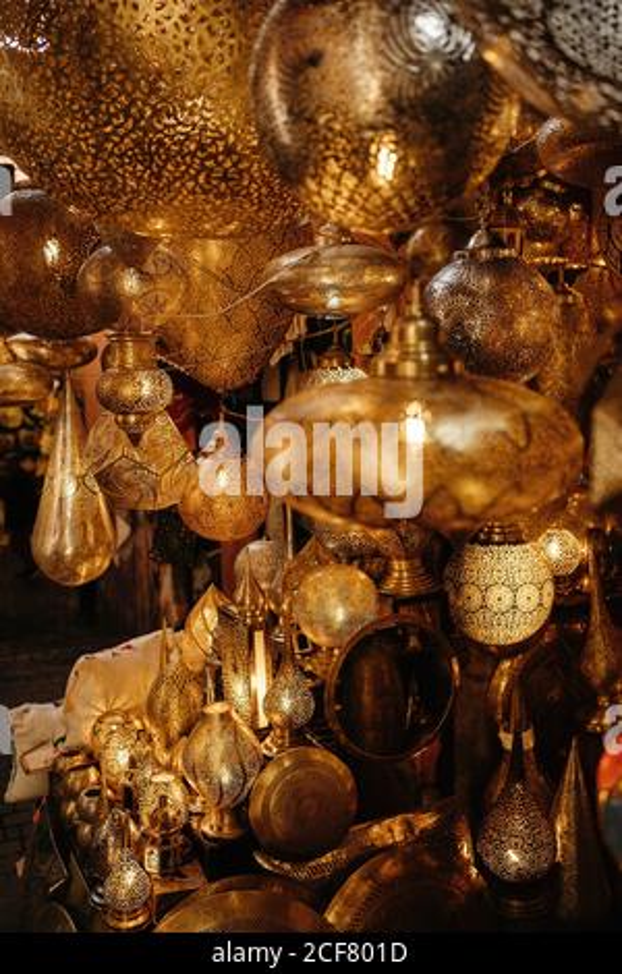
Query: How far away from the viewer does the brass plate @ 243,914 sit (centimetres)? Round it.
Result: About 291 cm from the camera.
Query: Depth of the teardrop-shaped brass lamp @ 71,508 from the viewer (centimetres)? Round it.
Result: Approximately 300 cm.
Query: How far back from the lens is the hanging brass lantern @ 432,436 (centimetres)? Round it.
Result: 164 cm or so.
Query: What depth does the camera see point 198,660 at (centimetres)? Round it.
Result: It's roughly 385 cm from the lens.
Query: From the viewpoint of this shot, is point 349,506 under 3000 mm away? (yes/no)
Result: yes
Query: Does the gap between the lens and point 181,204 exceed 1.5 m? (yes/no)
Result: yes
